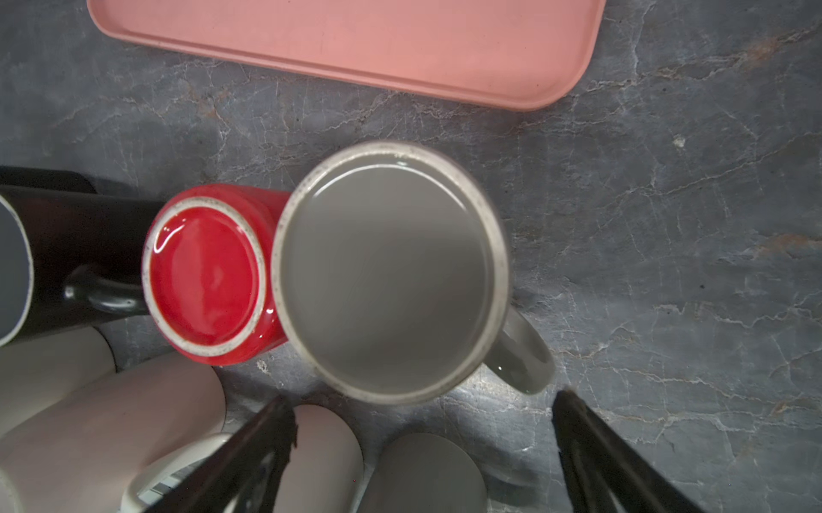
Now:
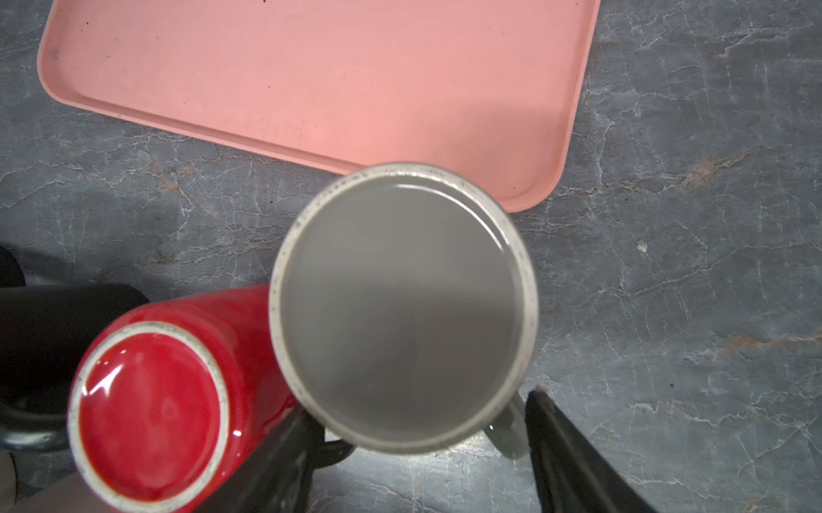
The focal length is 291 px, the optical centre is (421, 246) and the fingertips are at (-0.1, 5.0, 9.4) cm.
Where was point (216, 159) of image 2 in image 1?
[246, 82]
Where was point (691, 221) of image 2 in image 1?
[740, 109]
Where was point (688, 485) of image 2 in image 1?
[712, 385]
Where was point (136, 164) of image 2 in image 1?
[178, 93]
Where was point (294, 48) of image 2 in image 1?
out of view
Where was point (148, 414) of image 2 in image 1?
[202, 275]
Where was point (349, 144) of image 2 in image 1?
[367, 53]
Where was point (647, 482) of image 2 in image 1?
[667, 380]
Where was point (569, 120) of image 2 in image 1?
[599, 5]
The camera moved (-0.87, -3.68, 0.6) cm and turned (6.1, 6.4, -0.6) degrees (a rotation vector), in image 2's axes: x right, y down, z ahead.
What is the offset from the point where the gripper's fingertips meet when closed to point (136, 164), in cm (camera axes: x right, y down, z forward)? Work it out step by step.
Same point in image 1: (178, 93)
Lens distortion: small, but non-square pixels can throw off triangulation
Estimated depth ≈ 21.6 cm
Right of the camera ≈ -21.3 cm
Down from the camera ≈ -5.7 cm
Offset = (right, down, depth) − fingertips = (-21.3, -5.7, 21.6) − (-0.1, 5.0, 9.4) = (-21.2, -10.7, 12.2) cm
If I closed now, would that point be between the fingertips? no
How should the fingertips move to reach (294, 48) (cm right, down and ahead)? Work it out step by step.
Same point in image 1: out of view, so can't triangulate
Estimated depth ≈ 20.6 cm
Right of the camera ≈ -9.1 cm
Down from the camera ≈ -13.3 cm
Offset = (right, down, depth) − fingertips = (-9.1, -13.3, 20.6) − (-0.1, 5.0, 9.4) = (-9.0, -18.3, 11.2) cm
If I closed now, would that point be between the fingertips? no
